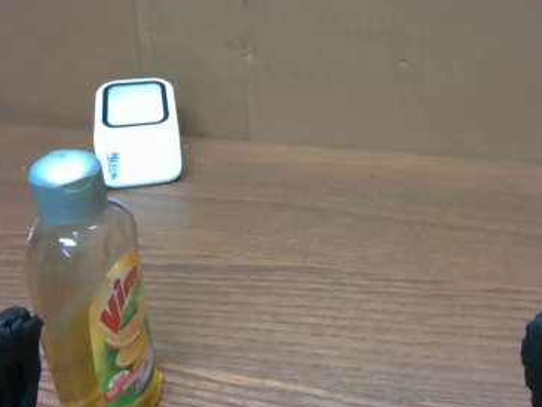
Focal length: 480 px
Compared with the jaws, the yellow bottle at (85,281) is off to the left.
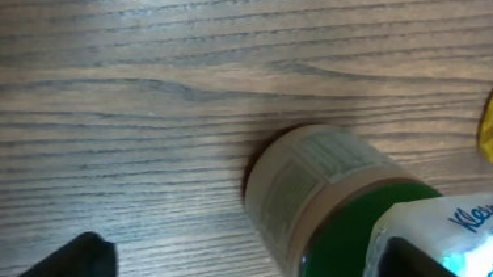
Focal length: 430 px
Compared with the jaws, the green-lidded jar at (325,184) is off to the right.
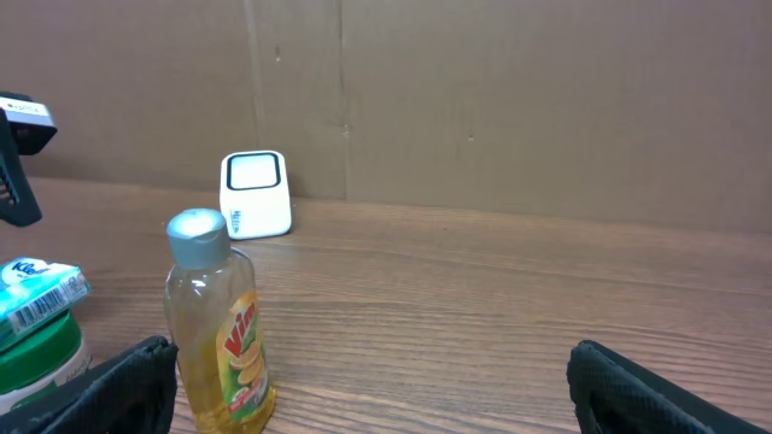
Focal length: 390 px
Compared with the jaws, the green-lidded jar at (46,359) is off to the left.
